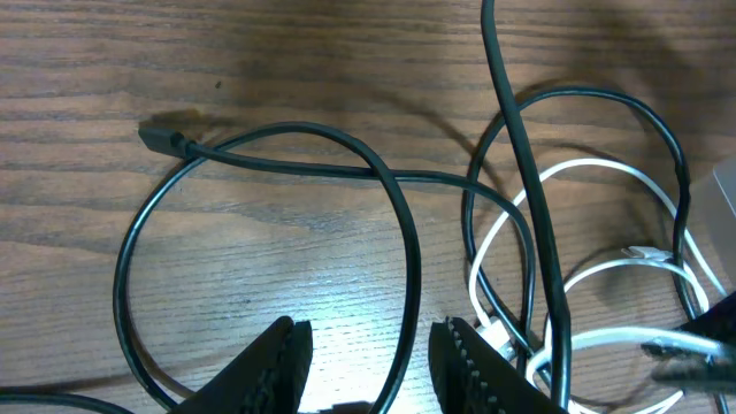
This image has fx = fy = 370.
What's the z-distance of the surface at x=331, y=370 from the camera, in centimeters? Format: JSON
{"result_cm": 18.5}
Out of the surface at x=36, y=258 and the surface at x=544, y=377, which is closer in? Format: JSON
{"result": "surface at x=36, y=258"}
what is distance of the surface at x=337, y=281 to the camera
Report lengths in centimeters. Format: JSON
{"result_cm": 18.1}
Along the viewing direction, how far away is the surface at x=397, y=261, in centimeters? Format: JSON
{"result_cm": 18.6}
Find the distance between the surface at x=62, y=122 and the camera. Report lengths in centimeters. Format: JSON
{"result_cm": 15.3}
Tell me if the surface at x=585, y=376 is nearer to the camera than 50 cm. Format: JSON
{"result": true}
Could you tell me how far apart the surface at x=397, y=261 and the surface at x=585, y=376 really are, in centimeters? Format: JSON
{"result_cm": 13.4}
